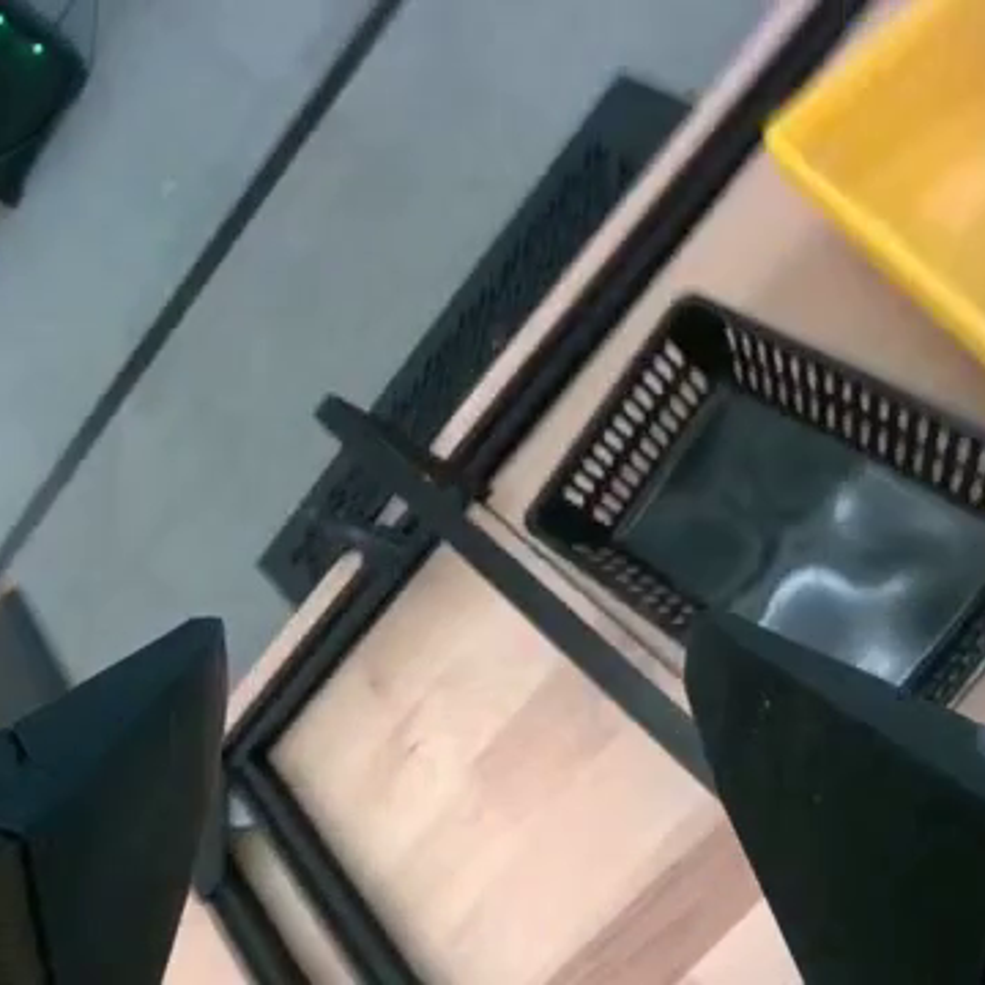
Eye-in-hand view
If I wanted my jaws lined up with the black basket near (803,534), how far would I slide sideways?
Estimate: 15.9 centimeters to the right.
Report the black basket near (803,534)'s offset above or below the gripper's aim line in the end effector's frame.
You'd move 7.6 centimeters down.
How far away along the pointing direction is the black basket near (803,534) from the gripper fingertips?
22.8 centimeters along the approach axis.
